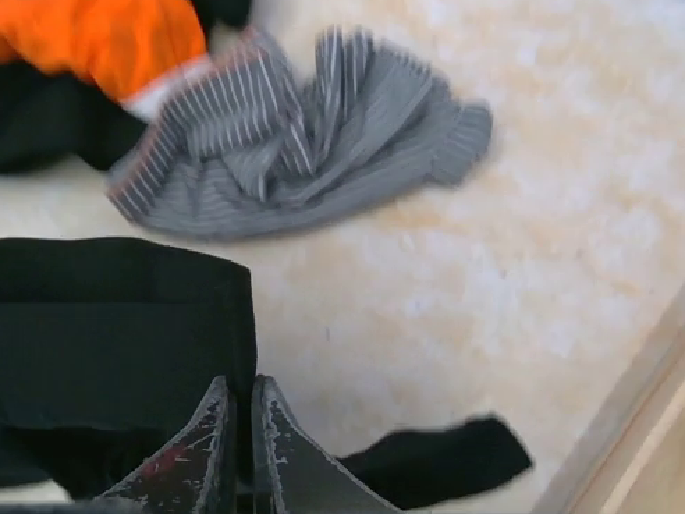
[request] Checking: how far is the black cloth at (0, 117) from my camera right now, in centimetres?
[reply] 41.7 centimetres
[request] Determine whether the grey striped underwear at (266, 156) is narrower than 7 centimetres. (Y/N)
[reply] N
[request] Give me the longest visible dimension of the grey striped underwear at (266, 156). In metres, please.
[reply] 0.221 metres
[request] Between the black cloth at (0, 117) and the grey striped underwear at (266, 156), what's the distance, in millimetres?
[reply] 197 millimetres
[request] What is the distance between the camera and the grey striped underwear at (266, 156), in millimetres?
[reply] 363 millimetres
